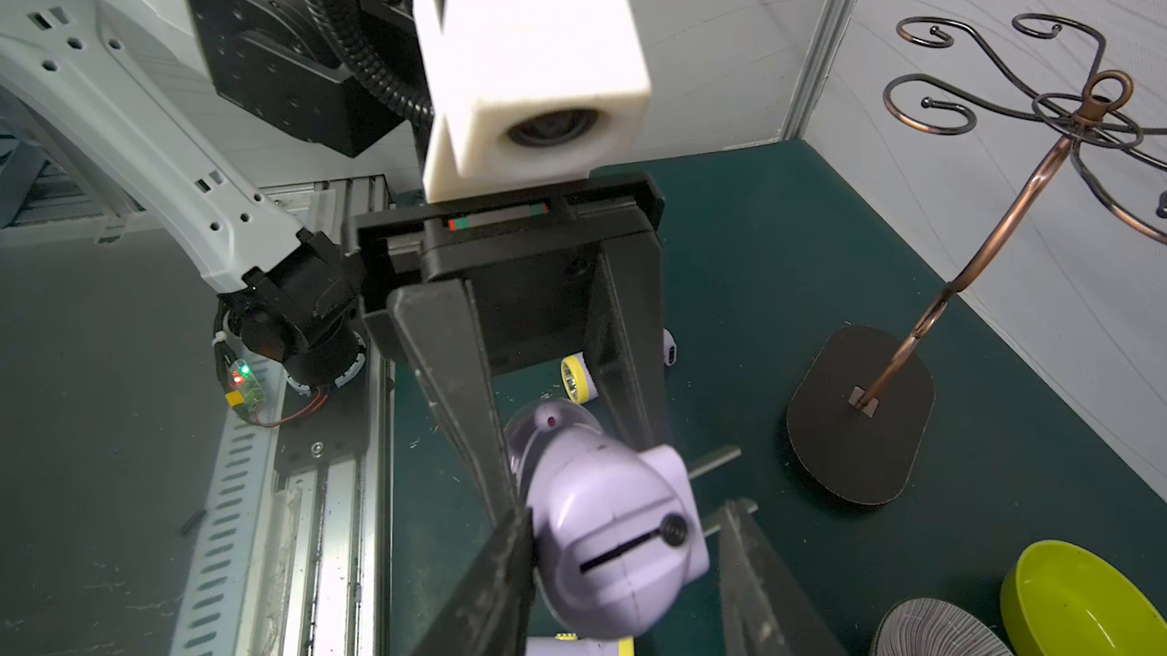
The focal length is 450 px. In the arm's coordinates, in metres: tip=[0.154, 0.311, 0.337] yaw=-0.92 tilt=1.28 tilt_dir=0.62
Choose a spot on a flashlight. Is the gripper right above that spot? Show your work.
Flashlight: pixel (609, 548)
Going straight down, the gripper lands at: (621, 534)
Offset right in the image ≈ -0.001 m
Offset up in the image ≈ -0.002 m
Image right, in the arm's axes = (cos(yaw), sin(yaw)) = (cos(-0.92), sin(-0.92)) = (0.606, -0.796)
Image up, in the arm's axes = (-sin(yaw), cos(yaw)) = (0.796, 0.606)
Move = offset right × image right + offset up × image up = -0.001 × (0.606, -0.796) + (-0.002) × (0.796, 0.606) = (-0.002, 0.000) m
Goal = tip + move = (0.154, 0.311) + (-0.002, 0.000) = (0.152, 0.311) m
Length of the move = √((-0.002)² + 0.000²) = 0.002 m
Lined up (within 0.02 m)? 0.002 < 0.02, so yes
